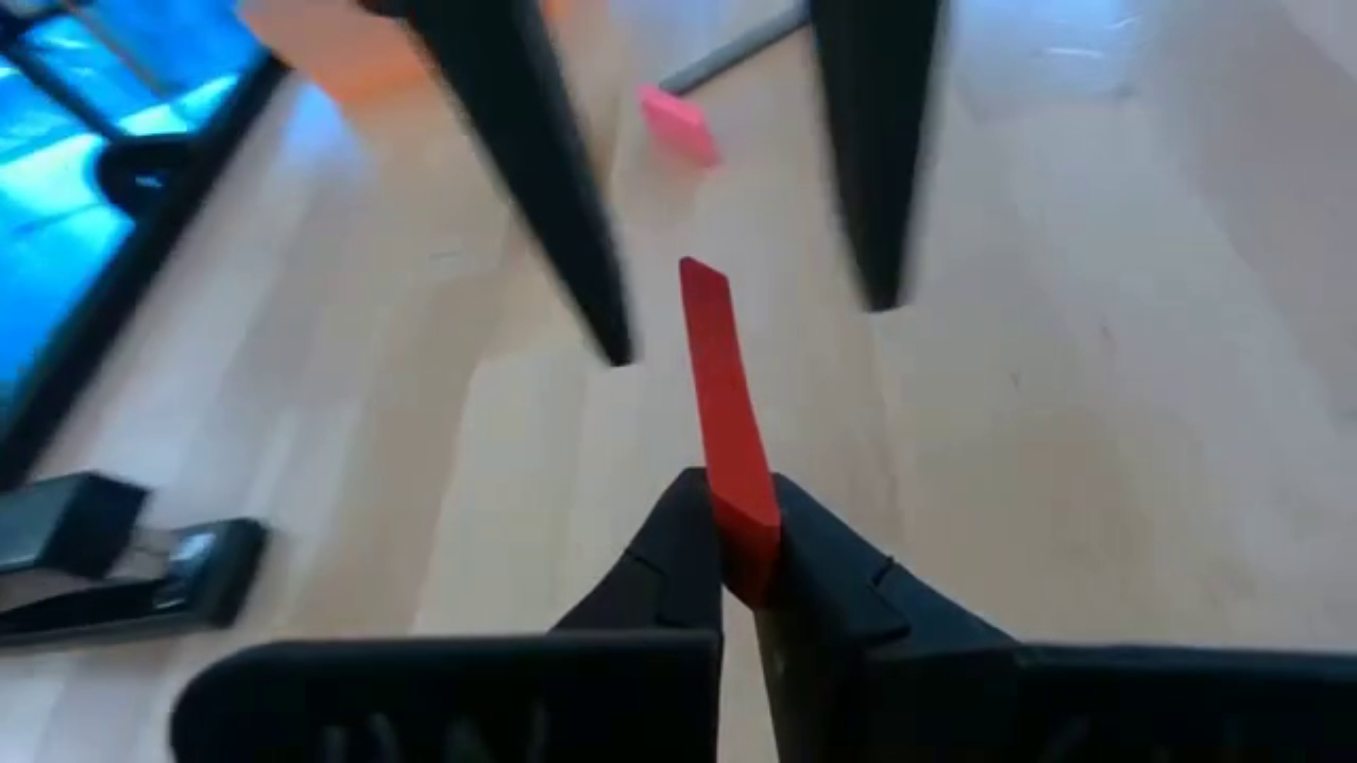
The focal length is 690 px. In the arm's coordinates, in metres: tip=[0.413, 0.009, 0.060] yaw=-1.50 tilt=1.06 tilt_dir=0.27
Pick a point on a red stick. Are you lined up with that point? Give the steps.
Red stick: pixel (721, 403)
Going straight down, the gripper lands at: (748, 508)
Gap right in the picture ≈ 0.002 m
Gap up in the picture ≈ 0.008 m
Picture right, in the arm's axes = (cos(yaw), sin(yaw)) = (cos(-1.50), sin(-1.50)) = (0.071, -0.997)
Picture up, in the arm's axes = (-sin(yaw), cos(yaw)) = (0.997, 0.071)
Move = gap right × picture right + gap up × picture up = 0.002 × (0.071, -0.997) + 0.008 × (0.997, 0.071) = (0.008, -0.001) m
Goal = tip + move = (0.413, 0.009) + (0.008, -0.001) = (0.421, 0.008) m
Distance to move = √(0.008² + (-0.001)²) = 0.008 m
Lined up (within 0.02 m)? 0.008 < 0.02, so yes
